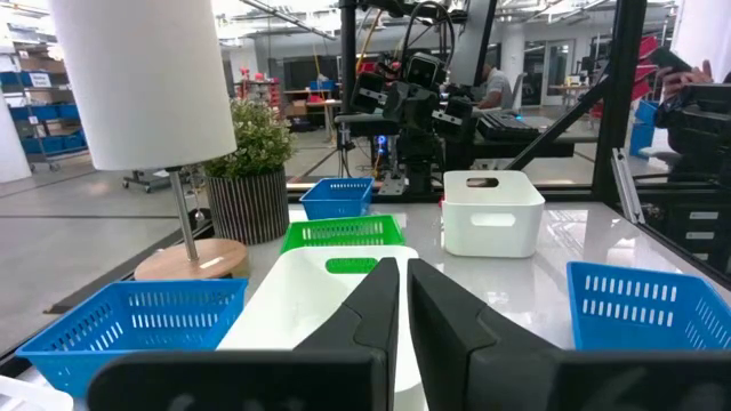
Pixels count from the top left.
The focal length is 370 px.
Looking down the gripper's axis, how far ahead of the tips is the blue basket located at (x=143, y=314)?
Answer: 24.0 centimeters along the approach axis.
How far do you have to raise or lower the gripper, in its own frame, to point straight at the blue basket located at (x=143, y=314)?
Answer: The gripper should go 19.0 centimeters down.
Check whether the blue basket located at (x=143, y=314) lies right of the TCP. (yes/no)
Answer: no
